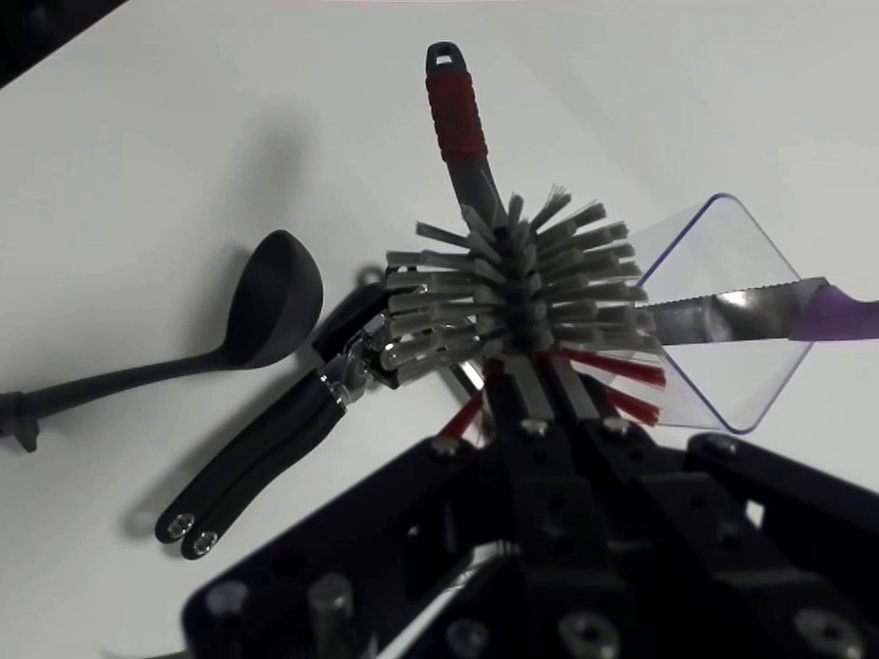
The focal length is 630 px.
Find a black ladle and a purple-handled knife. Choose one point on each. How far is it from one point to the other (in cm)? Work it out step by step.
Black ladle: pixel (277, 300), depth: about 35.5 cm
Purple-handled knife: pixel (802, 309), depth: about 36.1 cm
Gap across the image: about 30.1 cm
Depth gap = 36.1 - 35.5 = 0.6 cm
Total distance = sqrt(gap across the image^2 + depth gap^2) = sqrt(30.1^2 + 0.6^2) = 30.1 cm
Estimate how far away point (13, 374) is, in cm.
37.4
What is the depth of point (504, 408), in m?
0.137
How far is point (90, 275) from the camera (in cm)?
39.4
